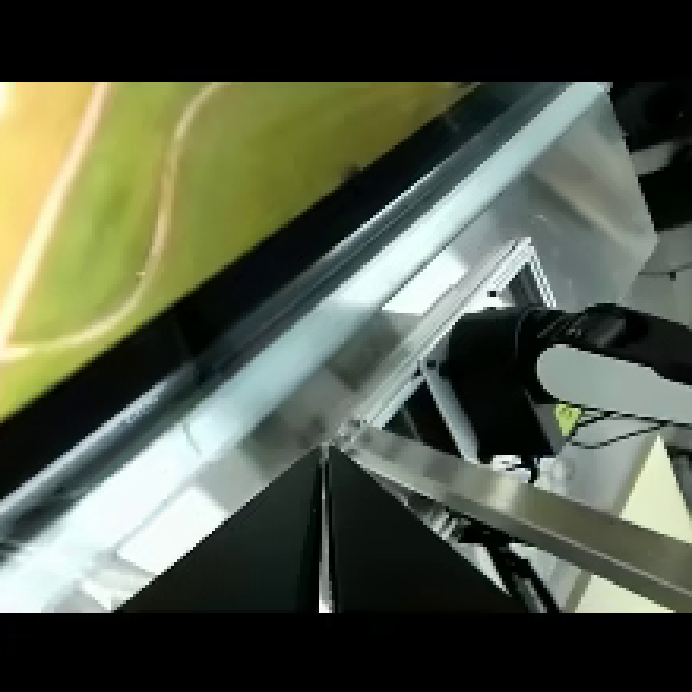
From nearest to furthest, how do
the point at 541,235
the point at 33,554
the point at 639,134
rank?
1. the point at 33,554
2. the point at 541,235
3. the point at 639,134

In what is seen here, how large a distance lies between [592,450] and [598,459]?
0.71 inches

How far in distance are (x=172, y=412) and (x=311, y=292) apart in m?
0.167

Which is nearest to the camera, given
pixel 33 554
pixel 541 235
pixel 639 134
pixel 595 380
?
pixel 33 554

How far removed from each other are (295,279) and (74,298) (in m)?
0.193

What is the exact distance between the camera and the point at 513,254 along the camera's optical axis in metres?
0.794

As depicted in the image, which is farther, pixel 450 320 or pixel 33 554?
pixel 450 320

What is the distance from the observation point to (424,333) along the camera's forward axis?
688mm

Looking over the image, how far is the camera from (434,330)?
2.272 feet

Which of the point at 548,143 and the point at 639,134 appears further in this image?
the point at 639,134

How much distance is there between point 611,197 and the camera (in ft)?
3.295

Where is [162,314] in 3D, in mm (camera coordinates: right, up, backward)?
(-127, 22, -522)

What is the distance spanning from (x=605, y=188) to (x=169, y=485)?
2.414ft

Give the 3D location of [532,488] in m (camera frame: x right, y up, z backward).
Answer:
(0.108, -0.083, -0.443)

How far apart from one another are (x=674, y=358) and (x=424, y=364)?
0.670ft

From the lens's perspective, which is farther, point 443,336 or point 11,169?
point 443,336

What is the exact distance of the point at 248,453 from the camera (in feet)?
1.765

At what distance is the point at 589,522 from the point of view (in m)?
0.399

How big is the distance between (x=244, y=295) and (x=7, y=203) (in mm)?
188

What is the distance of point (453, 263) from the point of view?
0.743 metres

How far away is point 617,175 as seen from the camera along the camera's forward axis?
1025mm

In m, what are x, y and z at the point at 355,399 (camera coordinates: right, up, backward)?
(0.008, -0.044, -0.624)

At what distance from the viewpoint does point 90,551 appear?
445 millimetres
